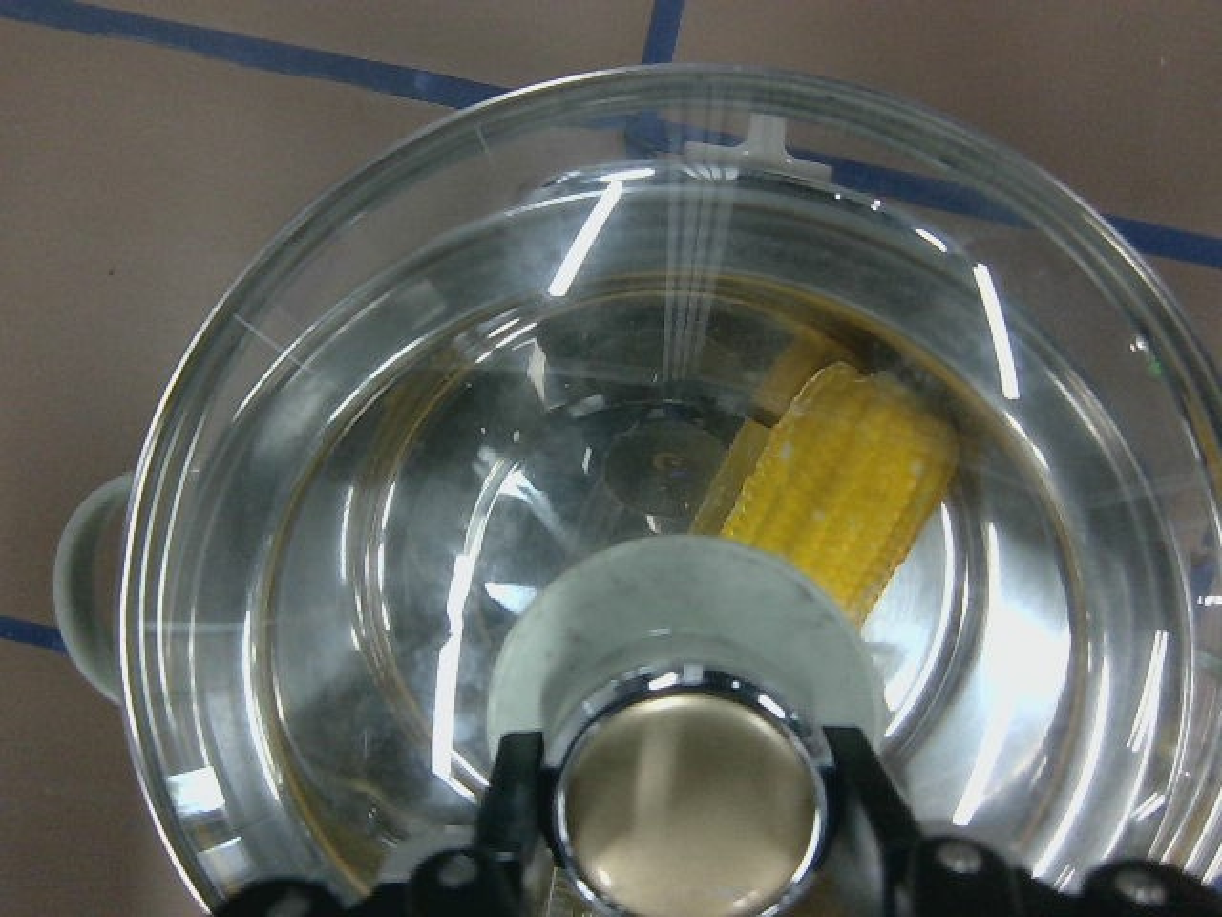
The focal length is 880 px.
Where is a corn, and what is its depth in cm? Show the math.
Position in the image: (854, 467)
Opposite edges: (769, 432), (917, 530)
Apparent size = √((917 - 769)² + (530 - 432)²) = 178 px
True size ≈ 4.9 cm
Depth = focal length · true size / apparent size = 880 · 4.9 / 178 = 24.2 cm
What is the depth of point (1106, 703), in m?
0.214
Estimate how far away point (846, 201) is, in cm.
19.0
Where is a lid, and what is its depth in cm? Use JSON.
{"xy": [778, 314], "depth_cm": 23.4}
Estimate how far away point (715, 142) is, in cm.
20.5
